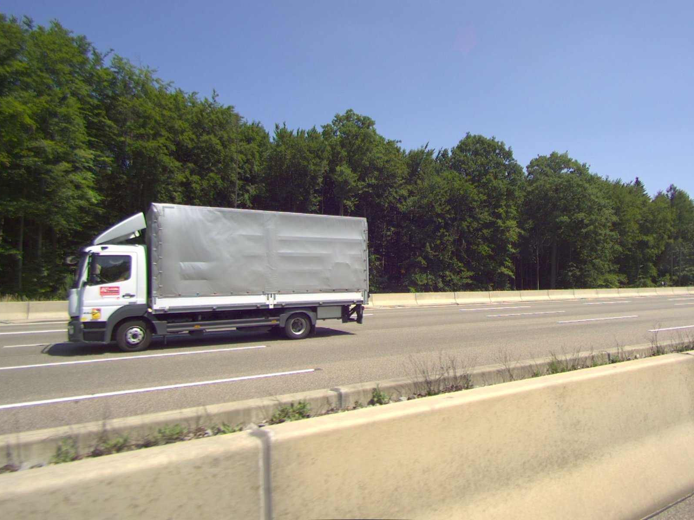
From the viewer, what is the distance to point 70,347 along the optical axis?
1063 centimetres

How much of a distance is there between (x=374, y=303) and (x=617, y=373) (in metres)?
11.0

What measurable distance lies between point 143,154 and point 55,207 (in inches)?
478

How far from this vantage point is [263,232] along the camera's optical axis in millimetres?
11993

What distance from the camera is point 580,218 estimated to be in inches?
2528

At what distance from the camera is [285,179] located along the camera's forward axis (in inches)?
2401

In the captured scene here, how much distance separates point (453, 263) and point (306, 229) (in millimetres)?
50298

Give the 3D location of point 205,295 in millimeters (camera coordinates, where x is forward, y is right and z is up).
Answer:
(11376, -3692, -894)

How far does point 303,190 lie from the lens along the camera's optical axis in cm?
5800

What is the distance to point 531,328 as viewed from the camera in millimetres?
13554

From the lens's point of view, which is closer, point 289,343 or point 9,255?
point 289,343

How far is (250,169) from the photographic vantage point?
57047mm

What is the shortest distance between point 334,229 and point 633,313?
14709 mm

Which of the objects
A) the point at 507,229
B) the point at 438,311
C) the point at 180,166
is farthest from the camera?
the point at 507,229

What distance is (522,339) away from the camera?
1109 cm

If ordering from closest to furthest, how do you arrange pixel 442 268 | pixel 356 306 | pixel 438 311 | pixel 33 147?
pixel 356 306 < pixel 438 311 < pixel 33 147 < pixel 442 268

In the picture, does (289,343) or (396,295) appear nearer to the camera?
(289,343)

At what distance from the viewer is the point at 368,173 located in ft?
199

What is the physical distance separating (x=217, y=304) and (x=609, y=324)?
1297 cm

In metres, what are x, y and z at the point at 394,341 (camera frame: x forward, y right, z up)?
(10.97, 1.23, -2.02)

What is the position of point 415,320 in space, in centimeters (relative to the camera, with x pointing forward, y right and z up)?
(1664, 269, -226)

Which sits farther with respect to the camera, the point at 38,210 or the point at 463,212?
the point at 463,212

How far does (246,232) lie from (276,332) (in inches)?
128
